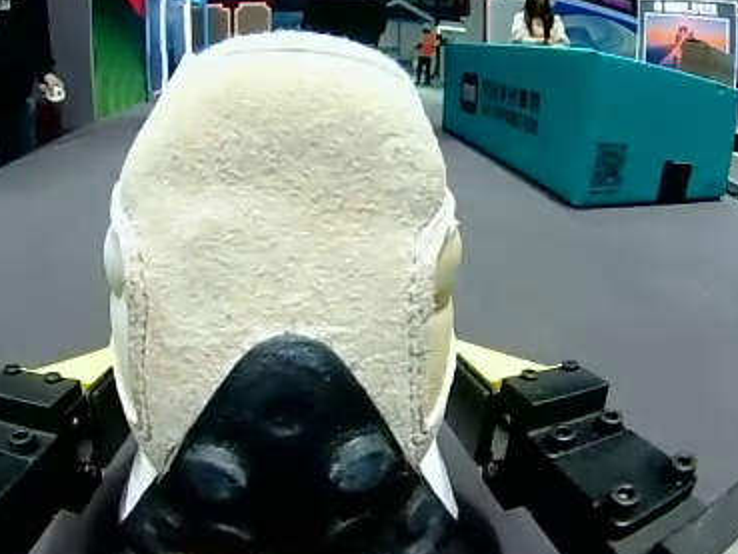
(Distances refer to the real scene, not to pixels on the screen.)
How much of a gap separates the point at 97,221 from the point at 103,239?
35mm

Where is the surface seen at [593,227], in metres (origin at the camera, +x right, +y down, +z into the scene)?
(0.190, -0.032, 0.321)

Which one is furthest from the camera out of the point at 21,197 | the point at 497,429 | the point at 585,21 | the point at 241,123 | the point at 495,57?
the point at 585,21

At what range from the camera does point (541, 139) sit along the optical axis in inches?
15.49

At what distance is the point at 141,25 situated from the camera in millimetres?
4278

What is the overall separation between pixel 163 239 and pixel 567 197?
1.260 feet

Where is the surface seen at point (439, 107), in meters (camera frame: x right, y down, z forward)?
(0.169, -0.376, 0.903)

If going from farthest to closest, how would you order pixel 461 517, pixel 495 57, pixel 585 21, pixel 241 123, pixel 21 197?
pixel 585 21
pixel 495 57
pixel 21 197
pixel 461 517
pixel 241 123

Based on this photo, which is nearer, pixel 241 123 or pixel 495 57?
pixel 241 123

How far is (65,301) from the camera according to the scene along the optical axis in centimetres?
18.1

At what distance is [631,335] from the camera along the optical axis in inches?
7.66

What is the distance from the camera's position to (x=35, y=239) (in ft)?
0.760

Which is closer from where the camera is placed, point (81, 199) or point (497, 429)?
point (497, 429)

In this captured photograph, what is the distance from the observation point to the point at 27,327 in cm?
15.7

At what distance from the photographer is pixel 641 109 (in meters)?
0.318

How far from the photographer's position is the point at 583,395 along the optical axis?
0.078 metres

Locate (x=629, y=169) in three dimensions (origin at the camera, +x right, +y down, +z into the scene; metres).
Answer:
(0.257, -0.088, 0.347)

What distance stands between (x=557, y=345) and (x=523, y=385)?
0.401 ft

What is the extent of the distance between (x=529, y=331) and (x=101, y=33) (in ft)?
17.149

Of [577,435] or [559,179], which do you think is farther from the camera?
[559,179]

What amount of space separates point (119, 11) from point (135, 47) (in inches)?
24.76

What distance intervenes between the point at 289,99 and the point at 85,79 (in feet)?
16.533

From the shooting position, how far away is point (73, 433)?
6.5cm
